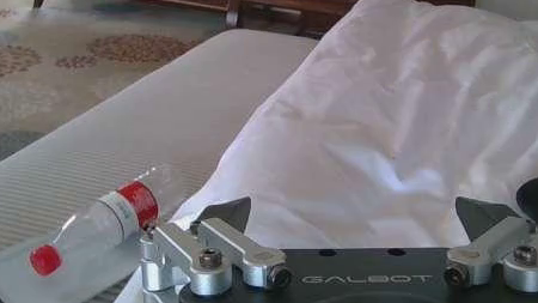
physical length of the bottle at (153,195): 210 mm.
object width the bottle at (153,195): 61 mm.
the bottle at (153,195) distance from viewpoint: 632 mm.
